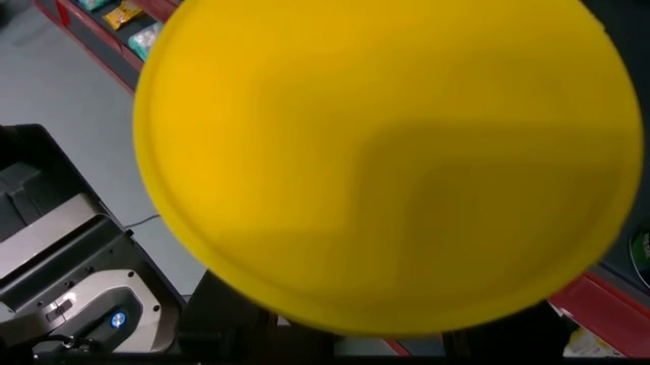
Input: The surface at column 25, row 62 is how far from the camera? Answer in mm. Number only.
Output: 1851
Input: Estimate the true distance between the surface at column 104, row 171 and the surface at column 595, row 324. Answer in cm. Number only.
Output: 170.4
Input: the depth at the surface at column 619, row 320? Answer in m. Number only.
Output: 0.218
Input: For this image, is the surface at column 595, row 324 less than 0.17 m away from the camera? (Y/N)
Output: N.
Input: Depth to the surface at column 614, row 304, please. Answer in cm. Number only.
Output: 21.5
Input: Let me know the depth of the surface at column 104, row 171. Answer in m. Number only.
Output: 1.472
